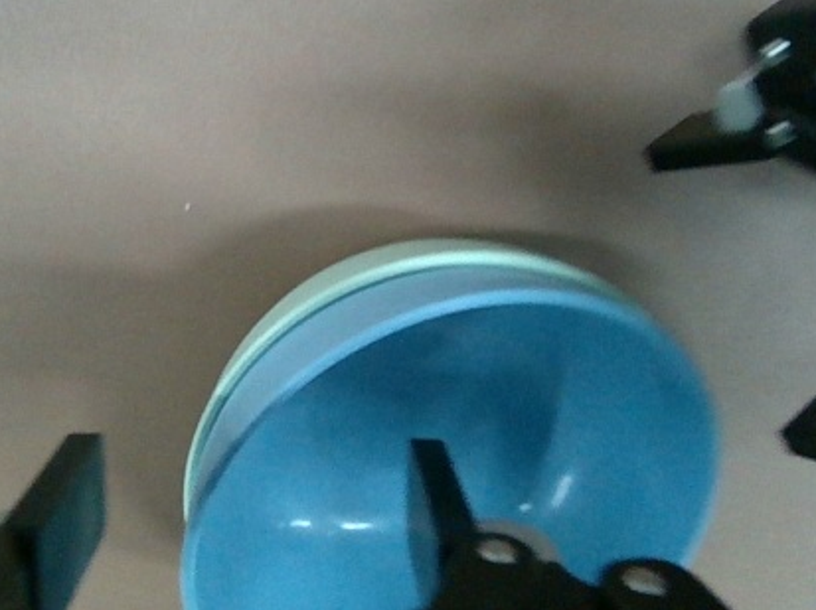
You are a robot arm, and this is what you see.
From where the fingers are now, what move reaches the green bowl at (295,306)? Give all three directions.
Right by 0.9 centimetres / up by 3.7 centimetres / forward by 2.3 centimetres

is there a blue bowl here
Yes

